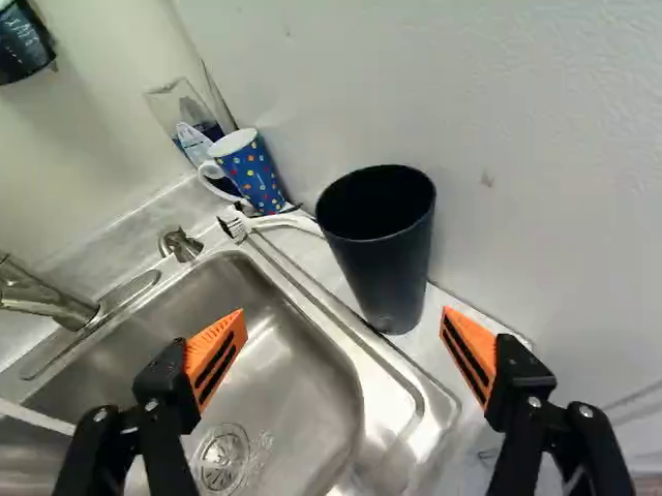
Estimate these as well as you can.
Where along the depth axis is point (172, 83), counting from the camera? Use a full sentence. -> The estimated depth of point (172, 83) from the camera is 41.0 cm.
Estimate the camera's range to point (570, 56). Use a full sentence. -> Point (570, 56) appears at a camera distance of 10.3 cm.
Estimate how far from the lens point (613, 141) is. Use a full sentence. -> Point (613, 141) has a depth from the camera of 11.0 cm.
Estimate the camera's range to point (475, 305). Use a full sentence. -> In this image, the depth of point (475, 305) is roughly 27.6 cm.
